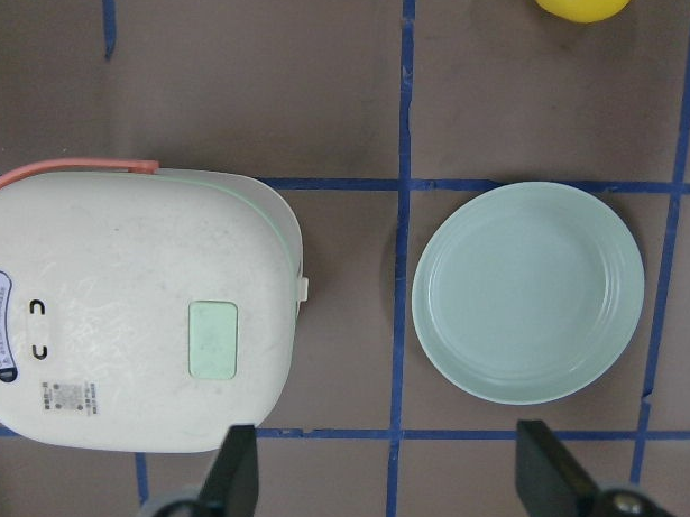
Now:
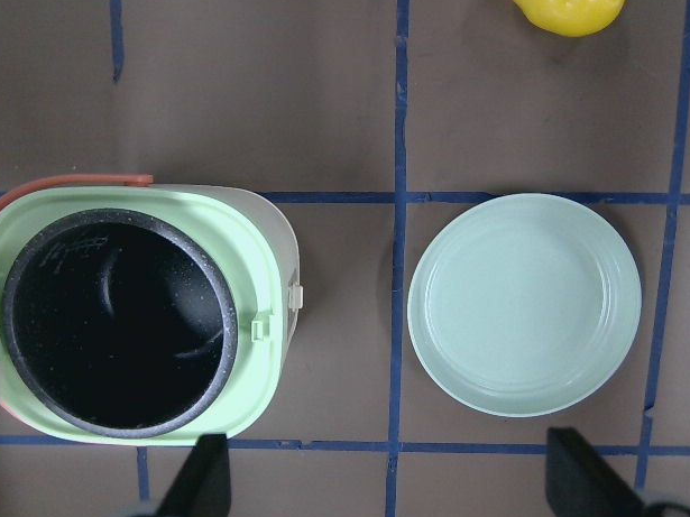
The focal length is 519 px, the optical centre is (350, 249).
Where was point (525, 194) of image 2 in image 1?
[531, 182]
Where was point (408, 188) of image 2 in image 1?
[413, 175]
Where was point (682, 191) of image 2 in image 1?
[685, 180]
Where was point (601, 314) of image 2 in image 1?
[604, 303]
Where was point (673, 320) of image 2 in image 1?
[673, 308]
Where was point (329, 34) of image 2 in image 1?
[333, 14]
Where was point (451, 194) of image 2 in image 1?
[456, 182]
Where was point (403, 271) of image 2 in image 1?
[406, 260]
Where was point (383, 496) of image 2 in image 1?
[383, 484]
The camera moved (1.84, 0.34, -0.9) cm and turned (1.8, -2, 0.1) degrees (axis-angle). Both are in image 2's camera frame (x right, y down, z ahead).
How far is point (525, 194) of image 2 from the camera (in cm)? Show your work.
Same point in image 1: (531, 182)
Lens distortion: small
Corrected for the turn = (531, 182) rotated by (-1.8, 2, -0.1) degrees = (551, 197)
Disparity in x = 551 - 525 = 26 px
Pixels from centre = 551 - 350 = 201 px
Depth = (focal length × move right - pixels from centre × move ahead) / disparity = (519 × 1.84 - 201 × (-0.9)) / 26 = (954.96 - (-180.9)) / 26 = 1135.86 / 26 = 43.7 cm
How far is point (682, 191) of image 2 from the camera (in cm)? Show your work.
Same point in image 1: (685, 180)
Lens distortion: small
Corrected for the turn = (685, 180) rotated by (-1.8, 2, -0.1) degrees = (710, 194)
Disparity in x = 710 - 682 = 28 px
Pixels from centre = 710 - 350 = 360 px
Depth = (focal length × move right - pixels from centre × move ahead) / disparity = (519 × 1.84 - 360 × (-0.9)) / 28 = (954.96 - (-324)) / 28 = 1278.96 / 28 = 45.7 cm
